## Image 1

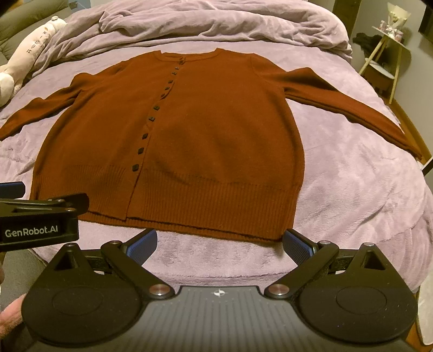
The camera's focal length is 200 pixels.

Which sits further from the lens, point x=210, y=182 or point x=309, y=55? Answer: Point x=309, y=55
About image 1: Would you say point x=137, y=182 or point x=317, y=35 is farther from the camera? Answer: Point x=317, y=35
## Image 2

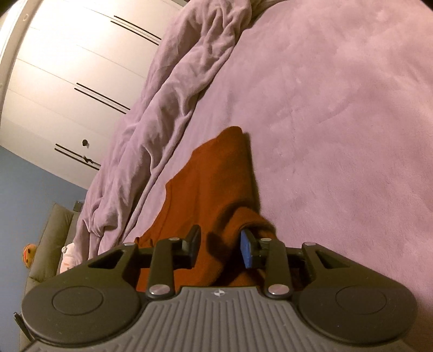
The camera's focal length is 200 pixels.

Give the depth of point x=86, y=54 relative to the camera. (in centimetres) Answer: 140.9cm
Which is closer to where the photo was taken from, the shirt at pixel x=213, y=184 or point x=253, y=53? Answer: The shirt at pixel x=213, y=184
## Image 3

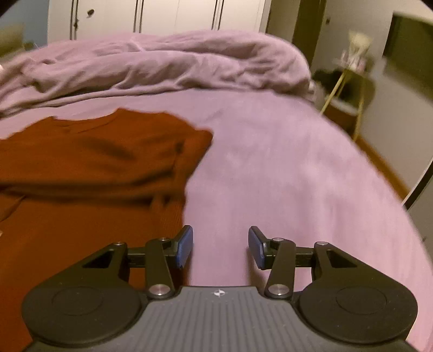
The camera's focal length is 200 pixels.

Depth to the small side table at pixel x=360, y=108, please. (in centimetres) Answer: 157.6cm
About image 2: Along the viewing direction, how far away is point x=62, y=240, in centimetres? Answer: 136.6cm
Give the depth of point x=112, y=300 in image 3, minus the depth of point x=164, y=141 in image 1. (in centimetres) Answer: -23.3cm
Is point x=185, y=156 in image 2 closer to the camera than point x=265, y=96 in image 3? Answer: Yes
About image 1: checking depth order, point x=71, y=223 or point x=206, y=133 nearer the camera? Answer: Point x=71, y=223
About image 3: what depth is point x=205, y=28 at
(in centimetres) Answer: 160.6cm
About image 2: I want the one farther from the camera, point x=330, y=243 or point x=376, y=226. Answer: Point x=330, y=243
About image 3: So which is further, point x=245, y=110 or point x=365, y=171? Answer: Point x=245, y=110
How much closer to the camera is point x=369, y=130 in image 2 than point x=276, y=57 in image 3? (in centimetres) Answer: 43.7cm
